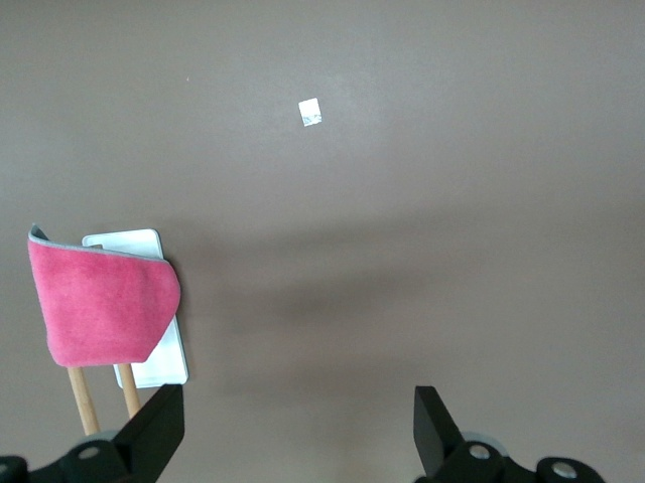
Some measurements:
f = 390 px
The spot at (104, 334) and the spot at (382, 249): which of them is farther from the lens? The spot at (382, 249).
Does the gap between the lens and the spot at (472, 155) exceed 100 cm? No.
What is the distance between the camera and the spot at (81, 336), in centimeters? Approximately 43.7 cm.
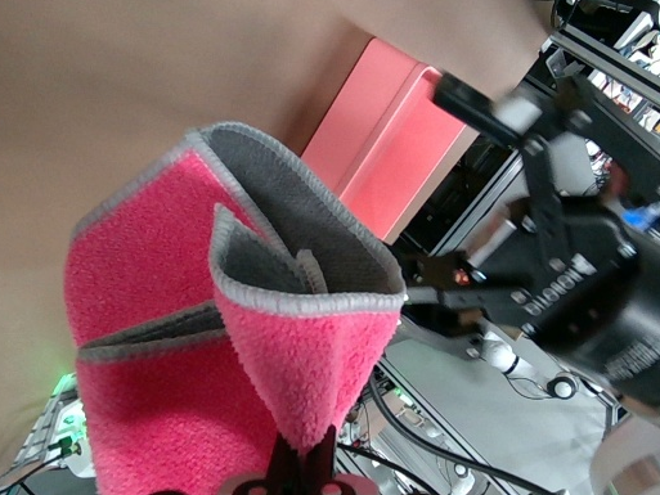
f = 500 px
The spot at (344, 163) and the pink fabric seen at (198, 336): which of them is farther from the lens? The spot at (344, 163).
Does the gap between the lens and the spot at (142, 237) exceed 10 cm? Yes.
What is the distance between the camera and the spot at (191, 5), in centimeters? Approximately 48.9 cm.
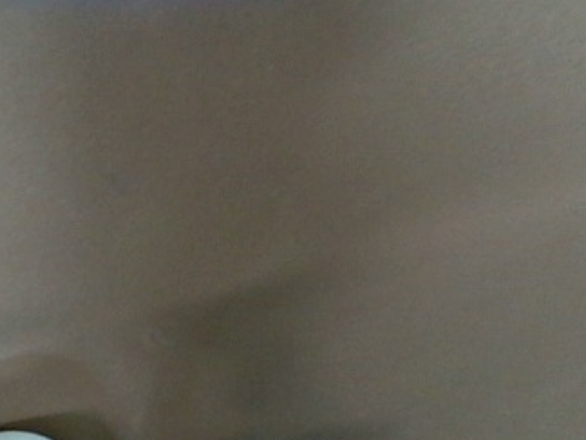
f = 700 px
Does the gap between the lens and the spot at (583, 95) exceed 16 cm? No.
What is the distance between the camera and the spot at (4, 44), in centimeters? Approximately 9.4 cm.
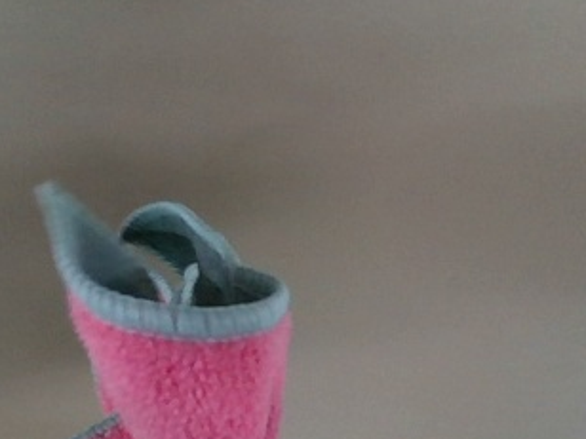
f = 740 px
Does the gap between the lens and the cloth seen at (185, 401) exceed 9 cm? Yes.
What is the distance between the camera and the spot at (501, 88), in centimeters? Approximately 43.7 cm.
